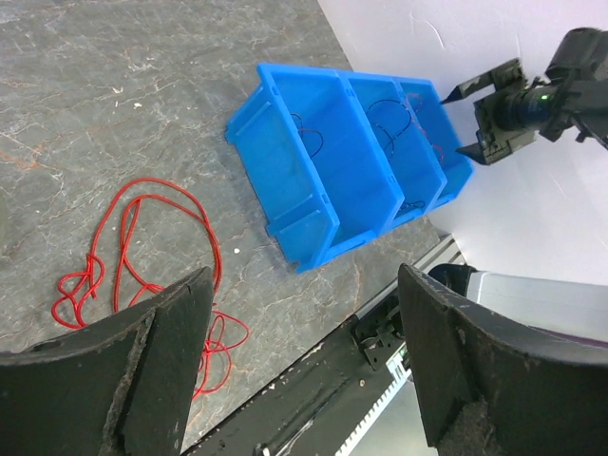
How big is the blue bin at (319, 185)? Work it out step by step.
True size ≈ 25.6 cm
Opposite edges: (291, 65), (377, 236)
Size in pixels = sqrt((377 - 291)^2 + (236 - 65)^2) = 191 px
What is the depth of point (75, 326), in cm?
31.4
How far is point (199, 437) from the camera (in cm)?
34.9
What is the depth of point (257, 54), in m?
0.598
